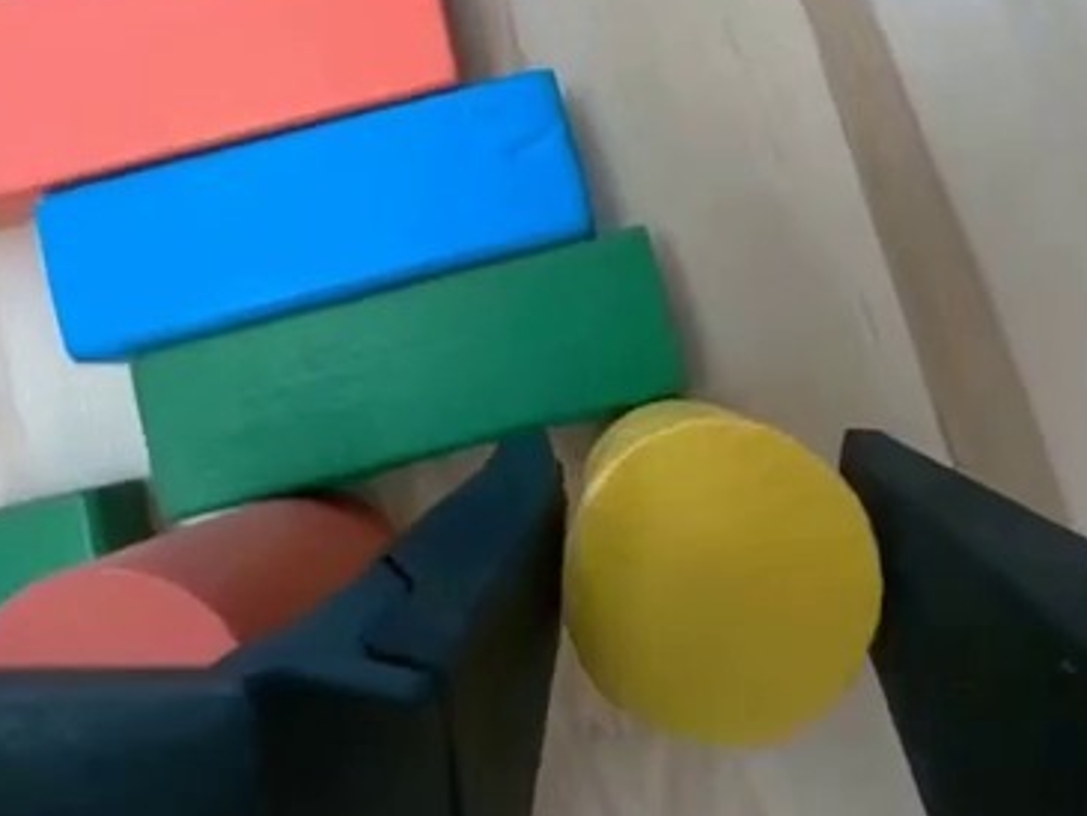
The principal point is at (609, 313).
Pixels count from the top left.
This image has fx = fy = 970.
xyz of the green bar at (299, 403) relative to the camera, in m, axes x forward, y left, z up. (0.133, 0.043, -0.012)
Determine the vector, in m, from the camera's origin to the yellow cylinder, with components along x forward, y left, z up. (0.086, -0.010, -0.022)
